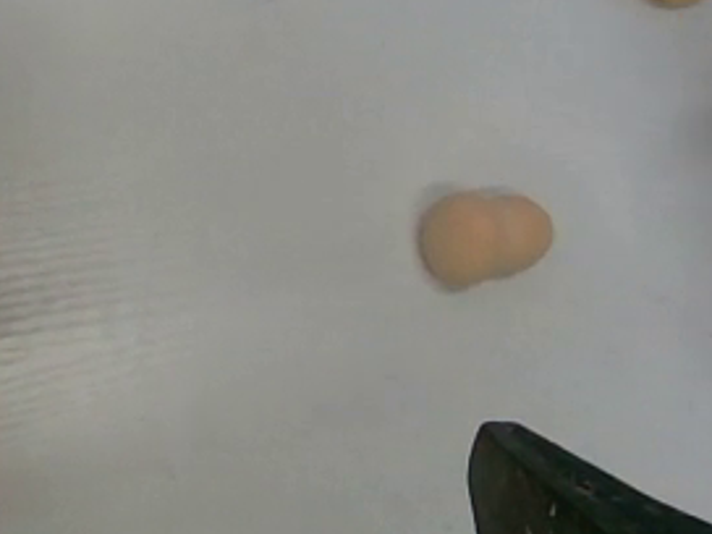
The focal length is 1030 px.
**Question:** Guess how far point (393, 124) is from the lens.
**Answer:** around 44.9 centimeters

**Question:** Which one is closer up, point (134, 362) or point (535, 40)?
**Answer:** point (134, 362)

**Question:** Give the 3D distance separating point (535, 40) and point (242, 134).
**Answer:** around 14.4 centimeters

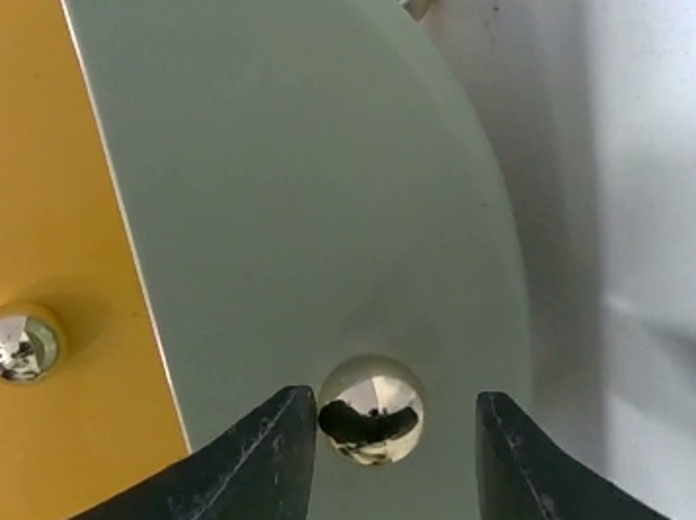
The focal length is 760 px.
**Question:** Guess how far point (679, 347) is from the lens.
**Answer:** around 14.0 centimeters

**Question:** Give the 3D distance separating point (232, 285) and point (679, 347).
**Answer:** around 8.6 centimeters

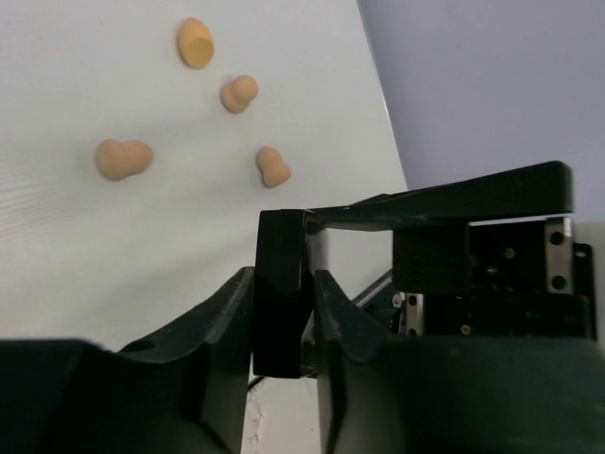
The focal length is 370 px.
**Question:** Guess how far point (258, 414) is from the lens.
**Answer:** around 48.1 centimeters

**Question:** Give the 3D distance separating point (207, 310) and point (258, 414).
**Answer:** around 44.3 centimeters

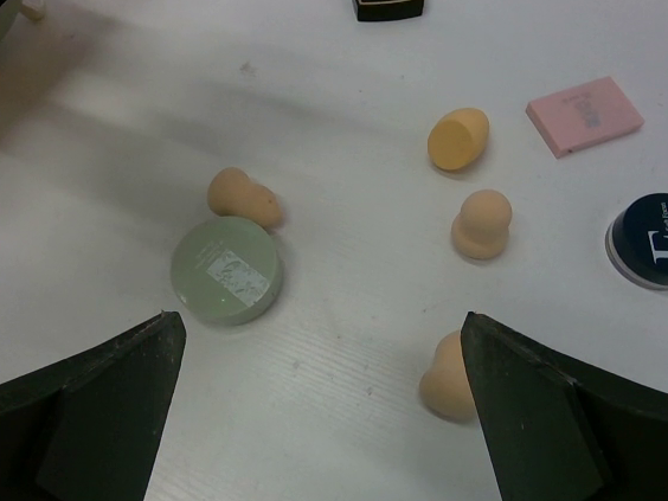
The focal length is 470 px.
**Question:** Guess how far point (271, 270) is from the lens.
**Answer:** around 31.8 centimeters

**Question:** Give the 3D distance separating point (69, 402) and point (316, 264).
**Answer:** around 26.6 centimeters

